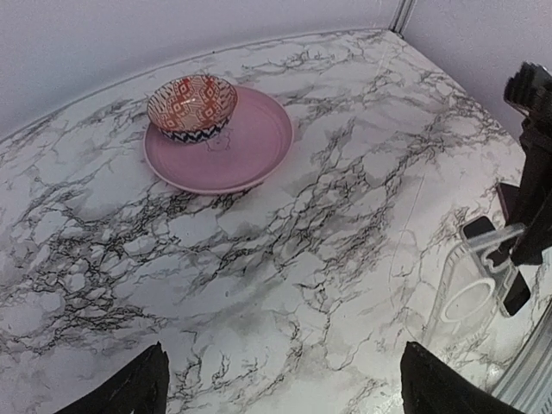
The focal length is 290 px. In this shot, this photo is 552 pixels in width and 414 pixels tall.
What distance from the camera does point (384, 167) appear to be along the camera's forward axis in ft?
1.29

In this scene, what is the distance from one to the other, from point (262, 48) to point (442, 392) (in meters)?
0.60

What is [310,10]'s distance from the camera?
54.7 cm

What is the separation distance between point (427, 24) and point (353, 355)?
0.82m

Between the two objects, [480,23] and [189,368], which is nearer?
[189,368]

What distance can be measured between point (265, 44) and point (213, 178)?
359mm

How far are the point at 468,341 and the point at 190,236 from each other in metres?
0.35

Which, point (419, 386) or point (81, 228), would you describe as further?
point (81, 228)

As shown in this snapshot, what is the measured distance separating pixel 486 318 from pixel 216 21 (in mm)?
662

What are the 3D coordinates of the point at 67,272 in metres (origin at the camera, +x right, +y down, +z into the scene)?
(-0.251, 0.070, 0.275)

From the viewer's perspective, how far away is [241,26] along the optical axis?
1.666ft

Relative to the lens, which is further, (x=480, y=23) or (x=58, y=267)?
(x=480, y=23)

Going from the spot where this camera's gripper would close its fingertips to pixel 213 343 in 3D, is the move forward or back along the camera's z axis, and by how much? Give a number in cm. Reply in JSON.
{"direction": "forward", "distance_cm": 16.9}

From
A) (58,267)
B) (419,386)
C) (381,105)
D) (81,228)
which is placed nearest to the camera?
(419,386)

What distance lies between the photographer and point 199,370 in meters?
0.25

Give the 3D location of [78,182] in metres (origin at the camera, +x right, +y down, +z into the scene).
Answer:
(-0.281, -0.042, 0.334)

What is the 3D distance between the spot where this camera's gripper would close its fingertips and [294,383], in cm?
19.3

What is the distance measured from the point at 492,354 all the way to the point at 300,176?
13.55 inches

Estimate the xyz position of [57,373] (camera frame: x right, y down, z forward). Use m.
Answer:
(-0.243, 0.173, 0.217)

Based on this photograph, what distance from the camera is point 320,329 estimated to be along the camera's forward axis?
0.913 feet

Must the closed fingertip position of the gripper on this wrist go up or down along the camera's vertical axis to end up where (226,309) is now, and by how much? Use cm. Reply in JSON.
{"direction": "down", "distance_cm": 4.4}

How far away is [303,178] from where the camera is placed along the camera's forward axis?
368 mm

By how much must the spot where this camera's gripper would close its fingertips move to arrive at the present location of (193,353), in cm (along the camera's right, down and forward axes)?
(-8.7, 8.4, 16.2)

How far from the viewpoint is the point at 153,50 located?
454 mm

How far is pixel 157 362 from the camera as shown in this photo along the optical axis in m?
0.09

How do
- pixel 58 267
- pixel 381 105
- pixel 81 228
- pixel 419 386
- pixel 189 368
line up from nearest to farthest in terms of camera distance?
pixel 419 386 → pixel 189 368 → pixel 58 267 → pixel 81 228 → pixel 381 105

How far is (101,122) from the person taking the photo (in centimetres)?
39.1
